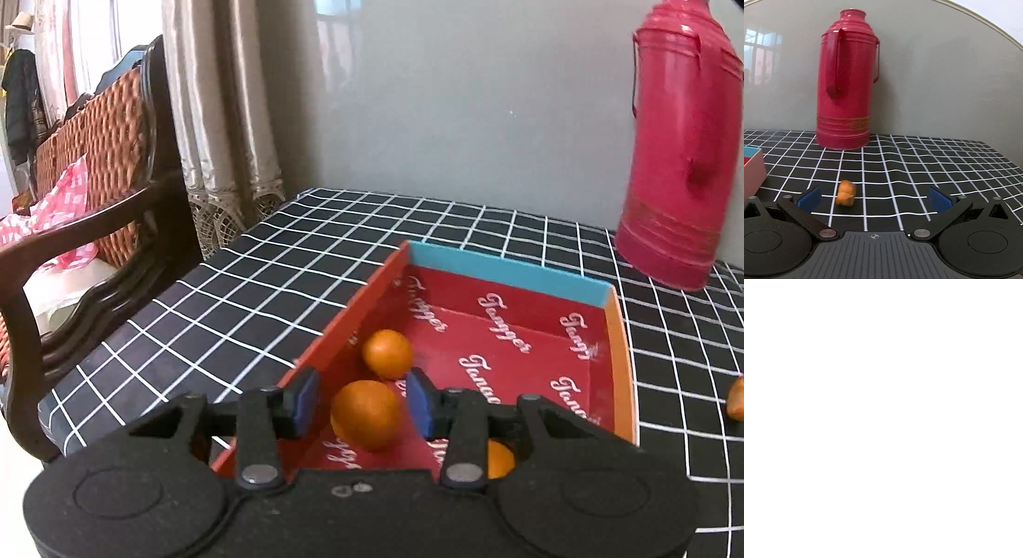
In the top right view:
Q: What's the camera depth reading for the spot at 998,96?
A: 0.560 m from the camera.
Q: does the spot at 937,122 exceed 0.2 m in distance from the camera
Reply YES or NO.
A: YES
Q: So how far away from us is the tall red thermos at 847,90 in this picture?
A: Estimated at 0.332 m.
